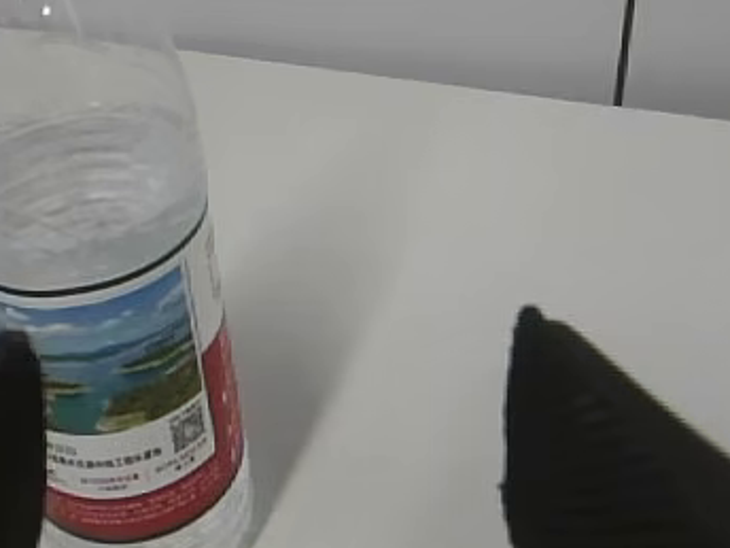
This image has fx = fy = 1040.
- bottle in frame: yes
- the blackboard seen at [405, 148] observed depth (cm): not in view
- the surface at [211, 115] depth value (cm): 50
